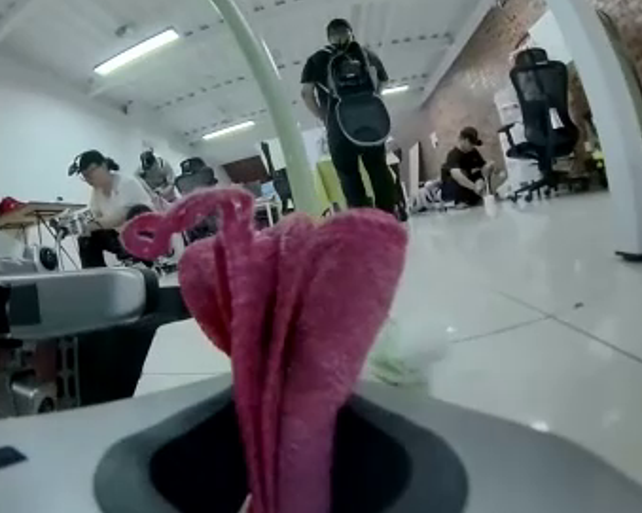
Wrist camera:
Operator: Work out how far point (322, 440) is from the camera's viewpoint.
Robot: 0.3 feet
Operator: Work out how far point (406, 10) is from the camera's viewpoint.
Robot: 10.4 feet
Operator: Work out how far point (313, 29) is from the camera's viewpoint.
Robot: 10.9 feet
